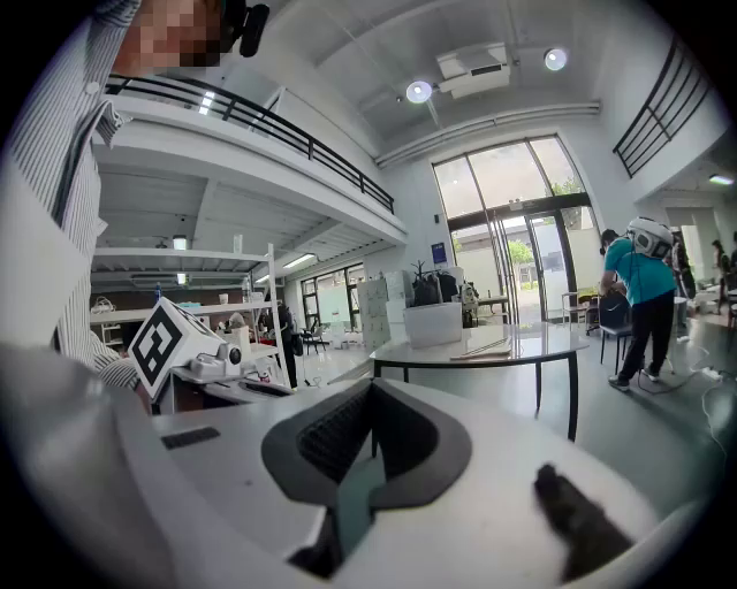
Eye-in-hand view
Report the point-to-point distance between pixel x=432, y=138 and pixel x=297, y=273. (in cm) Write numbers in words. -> Five hundred thirty-seven centimetres
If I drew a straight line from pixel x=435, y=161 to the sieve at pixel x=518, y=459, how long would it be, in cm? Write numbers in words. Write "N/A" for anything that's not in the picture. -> N/A
